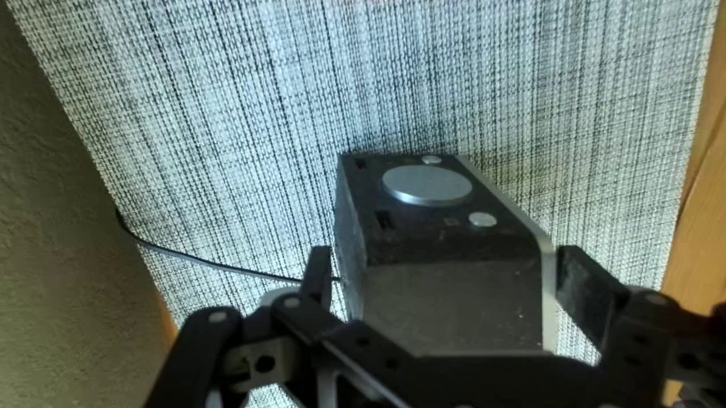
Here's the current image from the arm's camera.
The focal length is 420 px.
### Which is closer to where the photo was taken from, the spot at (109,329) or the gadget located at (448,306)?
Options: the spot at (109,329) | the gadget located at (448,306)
the gadget located at (448,306)

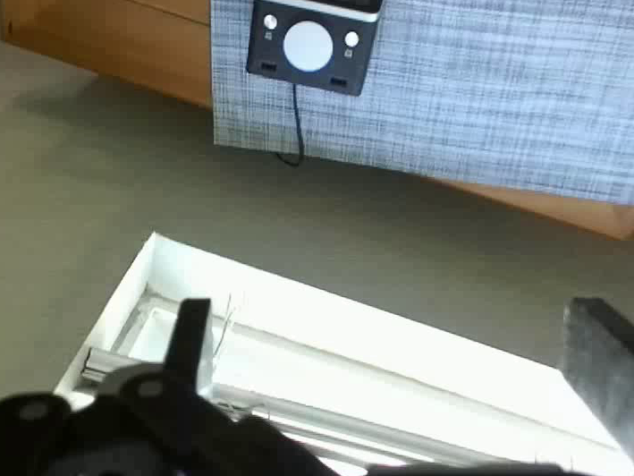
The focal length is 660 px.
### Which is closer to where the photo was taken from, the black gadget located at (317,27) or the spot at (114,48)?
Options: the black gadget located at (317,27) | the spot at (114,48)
the black gadget located at (317,27)

